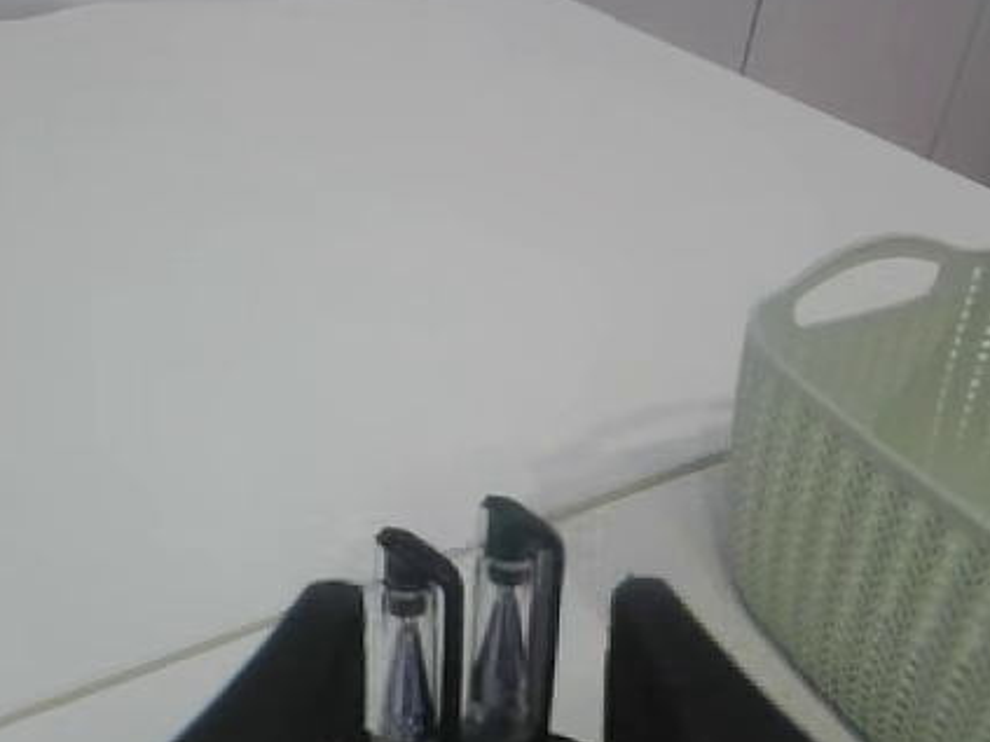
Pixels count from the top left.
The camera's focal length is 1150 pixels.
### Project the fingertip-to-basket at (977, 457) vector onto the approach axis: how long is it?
27.0 centimeters.

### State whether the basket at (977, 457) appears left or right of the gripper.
Right.

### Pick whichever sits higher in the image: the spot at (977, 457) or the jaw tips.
The spot at (977, 457).

